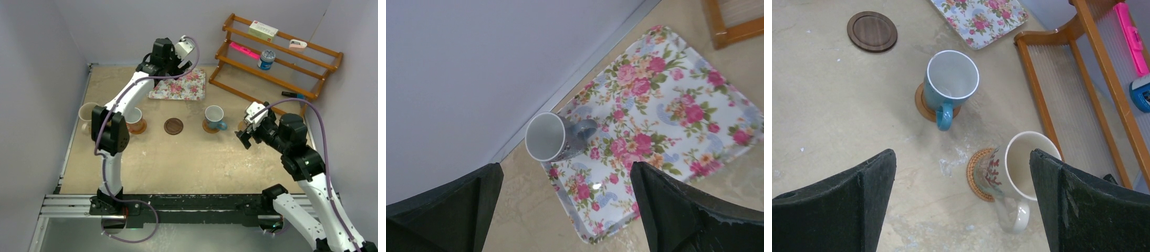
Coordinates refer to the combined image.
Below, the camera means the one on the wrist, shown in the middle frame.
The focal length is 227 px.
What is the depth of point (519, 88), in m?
0.390
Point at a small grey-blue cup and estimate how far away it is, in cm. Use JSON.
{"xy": [555, 137], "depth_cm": 31.4}
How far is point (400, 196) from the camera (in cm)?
43.4
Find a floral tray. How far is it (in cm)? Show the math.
Position in the image: (690, 79)
Edges: (559, 199), (719, 73)
Size in the image = √((719 − 559)² + (199 − 73)²) = 204 px
Physical size ≈ 29.7 cm
Distance = focal length × physical size / size in the image = 227 × 29.7 / 204 = 33.0 cm
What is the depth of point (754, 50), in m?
0.287
